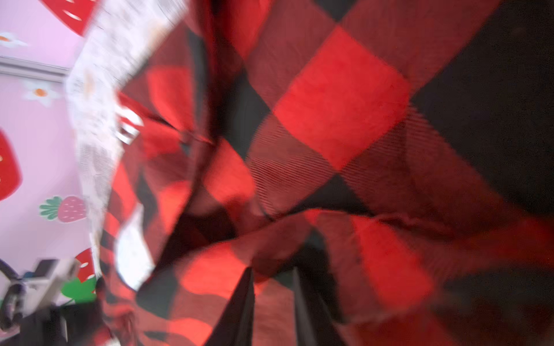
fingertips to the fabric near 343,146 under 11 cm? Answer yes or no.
yes
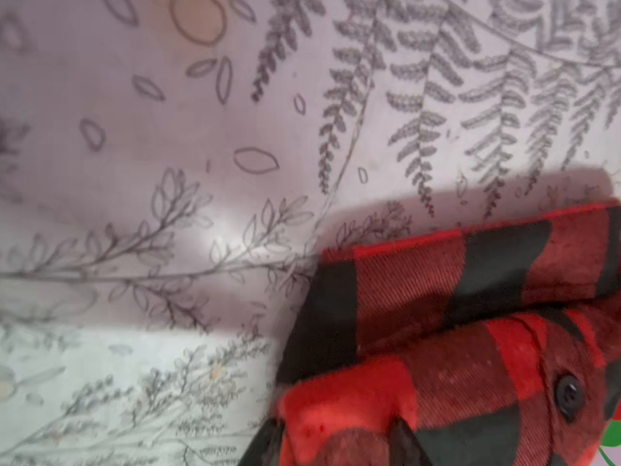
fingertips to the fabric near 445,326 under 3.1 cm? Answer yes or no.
no
